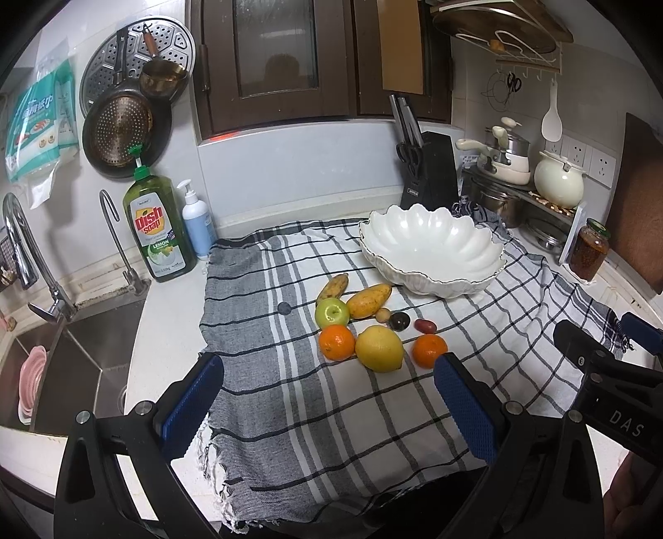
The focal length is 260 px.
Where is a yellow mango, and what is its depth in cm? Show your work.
Pixel: (369, 299)
Opposite edges: (348, 309), (391, 294)
Span in the image = sqrt((391 - 348)^2 + (309 - 294)^2) = 46 px
True span: about 6.9 cm
Depth = focal length * true span / span in the image = 260 * 6.9 / 46 = 39.0 cm
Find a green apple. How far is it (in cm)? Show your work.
Pixel: (332, 312)
Opposite edges: (314, 315), (348, 309)
Span in the image = sqrt((348 - 314)^2 + (315 - 309)^2) = 35 px
True span: about 4.7 cm
Depth = focal length * true span / span in the image = 260 * 4.7 / 35 = 34.9 cm
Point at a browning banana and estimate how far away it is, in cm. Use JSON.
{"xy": [332, 286], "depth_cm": 40.7}
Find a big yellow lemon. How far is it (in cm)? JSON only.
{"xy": [379, 348], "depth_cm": 28.4}
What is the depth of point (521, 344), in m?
0.307
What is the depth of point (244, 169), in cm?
52.5
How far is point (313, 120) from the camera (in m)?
0.537
